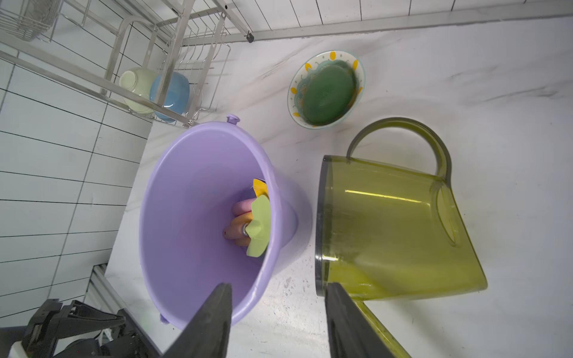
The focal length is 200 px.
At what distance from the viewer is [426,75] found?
11.74 inches

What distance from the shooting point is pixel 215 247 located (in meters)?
0.338

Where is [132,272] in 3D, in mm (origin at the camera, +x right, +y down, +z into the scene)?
(-396, 236, 542)

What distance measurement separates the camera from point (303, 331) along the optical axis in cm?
31.7

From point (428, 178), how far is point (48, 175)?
32.08 inches

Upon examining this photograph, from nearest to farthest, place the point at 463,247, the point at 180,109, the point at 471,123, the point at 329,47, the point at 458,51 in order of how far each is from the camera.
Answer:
the point at 463,247 < the point at 471,123 < the point at 458,51 < the point at 329,47 < the point at 180,109

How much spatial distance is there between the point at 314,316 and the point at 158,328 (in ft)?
1.263

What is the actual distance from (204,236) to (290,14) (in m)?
0.446

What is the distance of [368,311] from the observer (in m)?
0.238

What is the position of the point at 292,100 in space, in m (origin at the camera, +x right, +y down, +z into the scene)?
(0.022, -0.122, 0.335)

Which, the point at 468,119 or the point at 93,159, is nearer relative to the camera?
the point at 468,119

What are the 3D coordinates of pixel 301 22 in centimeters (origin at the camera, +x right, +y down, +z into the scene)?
(4.9, -31.4, 43.1)

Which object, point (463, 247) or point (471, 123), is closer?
point (463, 247)

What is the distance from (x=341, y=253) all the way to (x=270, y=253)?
0.290 ft

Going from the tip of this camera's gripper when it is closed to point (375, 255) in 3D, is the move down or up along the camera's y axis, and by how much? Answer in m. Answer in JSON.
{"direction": "down", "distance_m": 0.025}

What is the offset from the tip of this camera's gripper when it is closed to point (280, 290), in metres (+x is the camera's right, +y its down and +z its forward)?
(0.001, 0.128, 0.250)

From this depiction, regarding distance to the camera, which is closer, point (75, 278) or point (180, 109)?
point (180, 109)

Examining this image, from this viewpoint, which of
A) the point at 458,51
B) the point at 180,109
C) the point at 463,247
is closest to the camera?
the point at 463,247

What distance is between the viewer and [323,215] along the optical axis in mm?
220

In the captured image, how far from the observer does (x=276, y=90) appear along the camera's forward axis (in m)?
0.423

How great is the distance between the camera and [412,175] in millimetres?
229

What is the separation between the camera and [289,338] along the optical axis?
0.325m

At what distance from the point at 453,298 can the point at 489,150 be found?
177 millimetres

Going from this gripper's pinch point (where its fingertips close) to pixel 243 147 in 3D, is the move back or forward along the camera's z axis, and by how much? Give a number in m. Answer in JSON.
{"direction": "forward", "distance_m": 0.160}

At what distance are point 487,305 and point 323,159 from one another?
0.244m

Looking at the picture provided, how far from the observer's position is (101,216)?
63.4cm

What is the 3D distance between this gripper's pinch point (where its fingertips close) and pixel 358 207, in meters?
0.156
